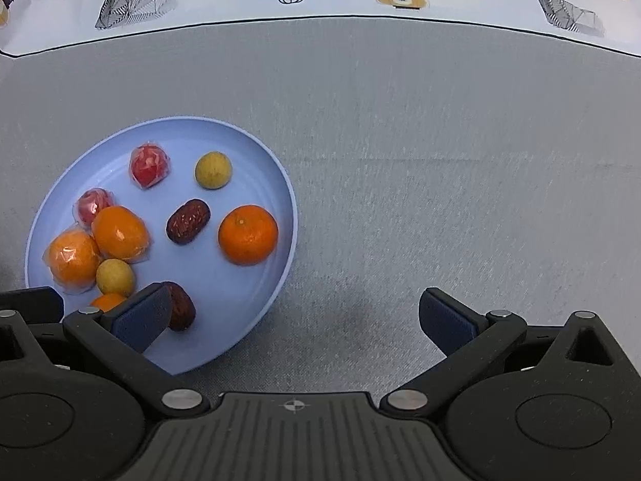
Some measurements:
which way does the grey cloth at (524, 173) need to move to get to the small orange fruit at (249, 231)? left or right? -> left
Which side is the light blue plate at (232, 298) on compared to the yellow ball fruit at (115, 277) in the image, right or left? -> right
Is the small orange fruit at (249, 231) too wide for the jaws at an opening of 1.6cm? -> yes
Relative to where the light blue plate at (232, 298) is in the frame, is the grey cloth at (524, 173) up or down? -> up
If the yellow ball fruit at (115, 277) were slid to the grey cloth at (524, 173), which way would it move in the image, down or up? -> up
